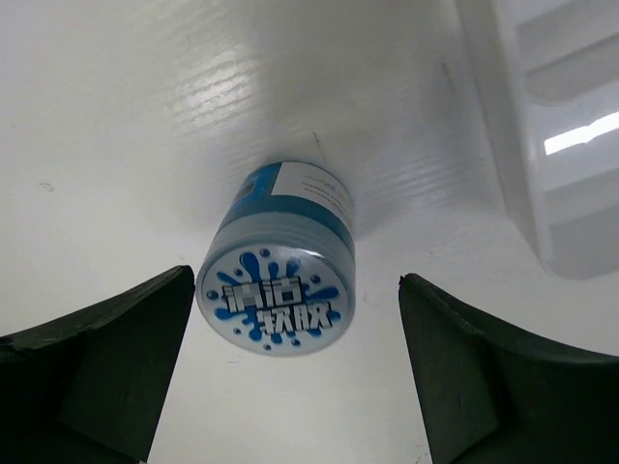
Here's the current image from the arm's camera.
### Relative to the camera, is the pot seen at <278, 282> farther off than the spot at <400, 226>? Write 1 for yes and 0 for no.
0

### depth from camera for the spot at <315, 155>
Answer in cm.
Roughly 18.6 centimetres

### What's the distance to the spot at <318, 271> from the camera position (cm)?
Roughly 14.1 centimetres

